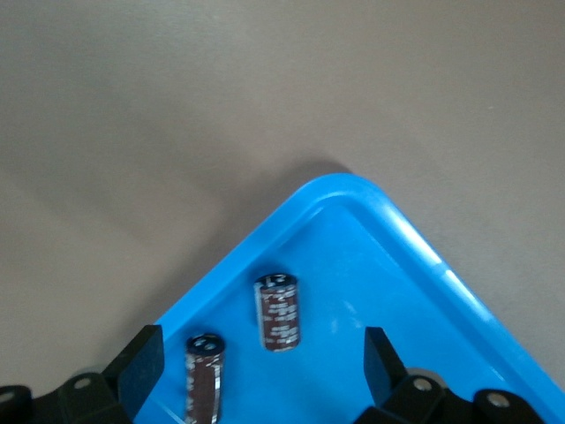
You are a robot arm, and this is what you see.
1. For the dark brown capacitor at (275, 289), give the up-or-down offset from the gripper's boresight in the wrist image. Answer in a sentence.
Relative to where the jaws point in the wrist view, the dark brown capacitor at (275, 289) is 0.4 inches up.
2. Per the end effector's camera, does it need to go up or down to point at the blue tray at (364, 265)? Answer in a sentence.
In the wrist camera frame, the gripper points at the blue tray by going up.
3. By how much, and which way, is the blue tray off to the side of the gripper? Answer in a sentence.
The sideways correction needed to align the end effector with the blue tray is 2.6 inches right.
